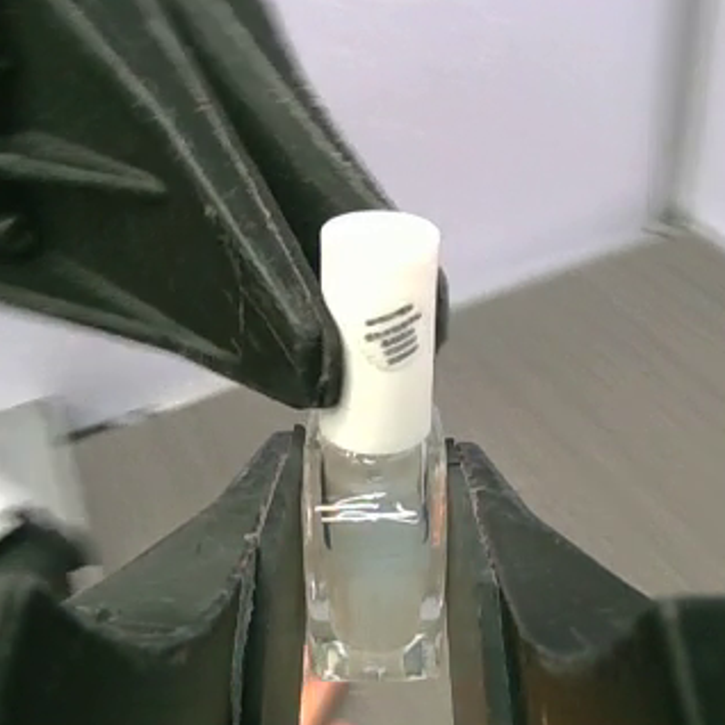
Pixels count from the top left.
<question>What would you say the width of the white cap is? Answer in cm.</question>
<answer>1.3</answer>
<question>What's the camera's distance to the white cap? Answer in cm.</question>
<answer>11.3</answer>
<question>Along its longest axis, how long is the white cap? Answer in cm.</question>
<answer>3.3</answer>
